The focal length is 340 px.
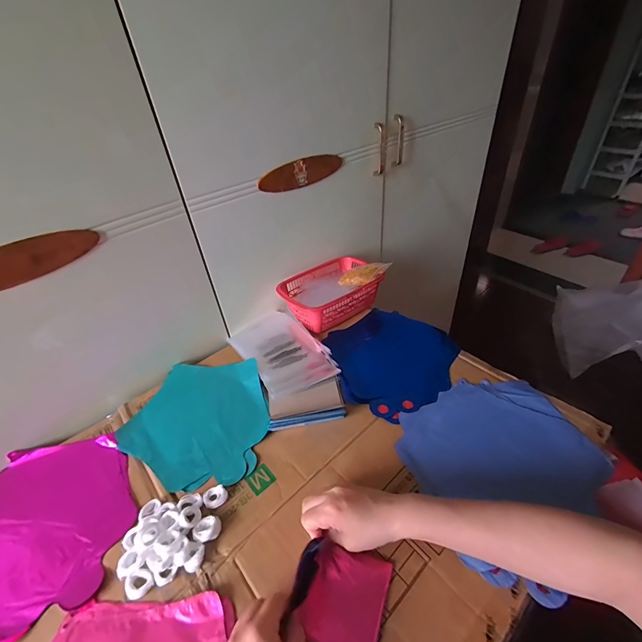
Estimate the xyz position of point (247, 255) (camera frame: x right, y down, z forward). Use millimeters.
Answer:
(-158, -140, 721)

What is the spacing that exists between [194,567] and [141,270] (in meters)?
0.498

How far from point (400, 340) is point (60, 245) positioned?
0.583 metres

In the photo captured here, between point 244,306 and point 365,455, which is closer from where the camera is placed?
point 365,455

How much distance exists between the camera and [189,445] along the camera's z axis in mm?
515

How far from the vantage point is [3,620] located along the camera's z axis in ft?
1.192

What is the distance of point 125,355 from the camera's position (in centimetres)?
63.3

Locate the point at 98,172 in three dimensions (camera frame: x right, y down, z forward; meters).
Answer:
(-0.421, -0.281, 0.636)

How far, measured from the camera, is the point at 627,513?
0.628 meters

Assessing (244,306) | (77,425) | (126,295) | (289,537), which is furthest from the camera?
(244,306)

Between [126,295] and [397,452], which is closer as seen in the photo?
[397,452]

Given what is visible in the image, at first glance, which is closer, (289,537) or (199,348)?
(289,537)

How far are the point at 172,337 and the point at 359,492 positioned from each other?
18.45 inches

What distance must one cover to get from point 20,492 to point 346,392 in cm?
50.2

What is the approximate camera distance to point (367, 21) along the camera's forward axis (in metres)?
0.624

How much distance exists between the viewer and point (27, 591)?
0.384m

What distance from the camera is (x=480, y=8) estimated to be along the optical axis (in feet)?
3.163

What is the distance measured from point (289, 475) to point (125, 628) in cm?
22.4

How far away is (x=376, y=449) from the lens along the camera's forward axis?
0.483m

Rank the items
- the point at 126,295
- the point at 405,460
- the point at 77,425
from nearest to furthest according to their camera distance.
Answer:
1. the point at 405,460
2. the point at 77,425
3. the point at 126,295

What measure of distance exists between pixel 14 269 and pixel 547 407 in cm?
77.3

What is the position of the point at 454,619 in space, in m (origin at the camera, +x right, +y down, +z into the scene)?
(0.136, 0.306, 0.345)

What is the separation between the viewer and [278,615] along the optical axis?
312 millimetres
